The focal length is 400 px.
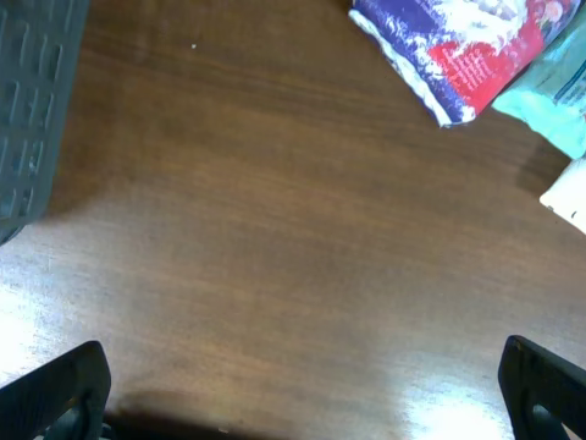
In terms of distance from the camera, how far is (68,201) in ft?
1.172

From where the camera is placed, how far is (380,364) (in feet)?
1.220

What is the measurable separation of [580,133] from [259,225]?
11.05 inches

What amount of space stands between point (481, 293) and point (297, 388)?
195 mm

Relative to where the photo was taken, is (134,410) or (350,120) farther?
(134,410)

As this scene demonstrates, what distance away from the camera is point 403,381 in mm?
374

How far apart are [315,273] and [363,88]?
0.555ft

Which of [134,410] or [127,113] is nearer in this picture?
[127,113]

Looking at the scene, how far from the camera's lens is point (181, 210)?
14.07 inches

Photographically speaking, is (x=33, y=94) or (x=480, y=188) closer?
(x=33, y=94)

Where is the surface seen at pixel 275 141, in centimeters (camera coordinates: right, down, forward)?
(-1.5, -6.9, 35.0)

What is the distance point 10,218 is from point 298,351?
259 mm

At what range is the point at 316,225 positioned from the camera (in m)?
0.358

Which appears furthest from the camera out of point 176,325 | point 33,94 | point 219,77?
point 176,325

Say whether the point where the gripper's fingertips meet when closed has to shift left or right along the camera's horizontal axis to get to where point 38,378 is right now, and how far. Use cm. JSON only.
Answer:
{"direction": "left", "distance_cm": 5.0}

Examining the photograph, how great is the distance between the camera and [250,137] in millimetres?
350

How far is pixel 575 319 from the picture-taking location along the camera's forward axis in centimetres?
36.6

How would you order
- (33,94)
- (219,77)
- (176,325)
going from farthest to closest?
(176,325) > (219,77) > (33,94)

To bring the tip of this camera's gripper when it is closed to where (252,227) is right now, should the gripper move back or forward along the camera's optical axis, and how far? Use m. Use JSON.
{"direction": "forward", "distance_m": 0.263}

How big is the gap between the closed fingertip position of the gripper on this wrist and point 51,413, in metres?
0.052

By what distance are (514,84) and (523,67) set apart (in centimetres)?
2.7

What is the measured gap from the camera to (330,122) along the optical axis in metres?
0.348

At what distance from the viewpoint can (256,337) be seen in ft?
1.213

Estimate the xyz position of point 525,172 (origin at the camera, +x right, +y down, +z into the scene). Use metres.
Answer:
(0.212, -0.043, 0.351)

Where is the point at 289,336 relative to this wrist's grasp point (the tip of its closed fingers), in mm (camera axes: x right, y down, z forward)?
(-5, 75, 274)

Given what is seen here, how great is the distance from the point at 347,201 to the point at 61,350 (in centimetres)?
29.7

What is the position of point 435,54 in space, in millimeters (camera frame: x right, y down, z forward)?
(104, -121, 286)
